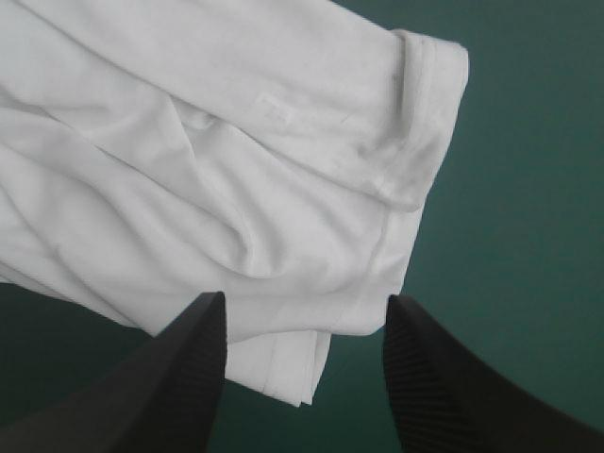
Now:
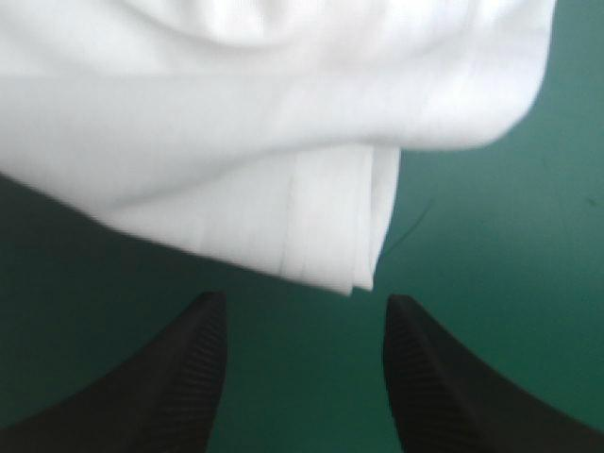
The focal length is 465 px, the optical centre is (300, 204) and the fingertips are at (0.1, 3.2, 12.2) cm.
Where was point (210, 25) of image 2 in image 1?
[247, 270]
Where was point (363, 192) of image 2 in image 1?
[311, 350]
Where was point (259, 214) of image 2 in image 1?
[257, 357]
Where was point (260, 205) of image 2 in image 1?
[258, 352]
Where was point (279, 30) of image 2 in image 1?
[278, 273]
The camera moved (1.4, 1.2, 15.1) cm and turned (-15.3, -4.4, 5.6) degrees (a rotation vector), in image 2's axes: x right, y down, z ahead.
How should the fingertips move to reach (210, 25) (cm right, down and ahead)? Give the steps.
Match in image 1: (247, 270)
Lens distortion: small
Corrected for the turn = (247, 270) rotated by (15.3, 4.4, -5.6) degrees = (284, 148)
Parallax in y = 148 - 25 = 123 px
Pixels from centre = 148 - 204 = -56 px
Depth = (focal length · move down - pixels from centre · move ahead) / parallax = (465 · 1.2 - (-56) · 15.1) / 123 = (558 - (-845.6)) / 123 = 1403.6 / 123 = 11.4 cm
Right of the camera = (x - centre x) · depth / focal length = (210 - 300) · 11.4 / 465 = -2.2 cm
Down from the camera = (y - centre y) · depth / focal length = (25 - 204) · 11.4 / 465 = -4.4 cm
From the fingertips = (right, down, depth) - fingertips = (-2.2, -4.4, 11.4) - (0.1, 3.2, 12.2) = (-2.3, -7.6, -0.8) cm
Would closing now pinch that exact spot? no
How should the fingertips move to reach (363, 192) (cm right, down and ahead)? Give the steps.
Match in image 1: (311, 350)
Lens distortion: small, but the shift is too small to rely on once the turn is undone
Depth by eye ≈ 14.7 cm
Right of the camera = (x - centre x) · depth / focal length = (363 - 300) · 14.7 / 465 = 2.0 cm
Down from the camera = (y - centre y) · depth / focal length = (192 - 204) · 14.7 / 465 = -0.4 cm
From the fingertips = (right, down, depth) - fingertips = (2.0, -0.4, 14.7) - (0.1, 3.2, 12.2) = (1.9, -3.6, 2.5) cm
Would closing now pinch that exact spot? no
